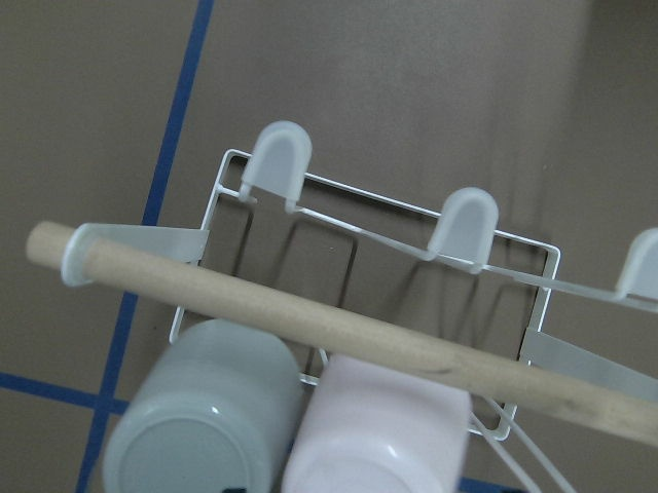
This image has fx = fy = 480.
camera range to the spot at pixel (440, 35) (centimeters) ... 32.0
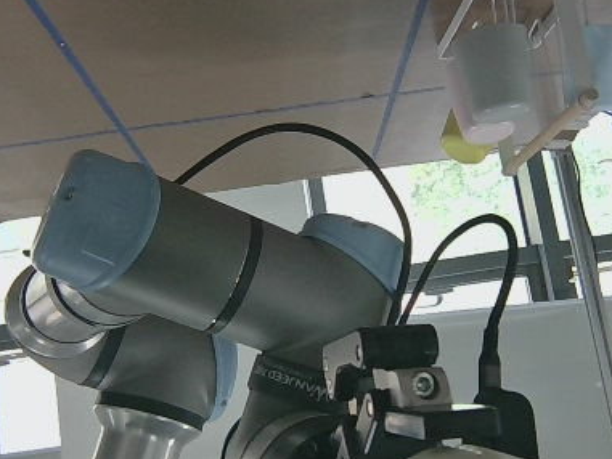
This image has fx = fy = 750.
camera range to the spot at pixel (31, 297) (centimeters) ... 54.8
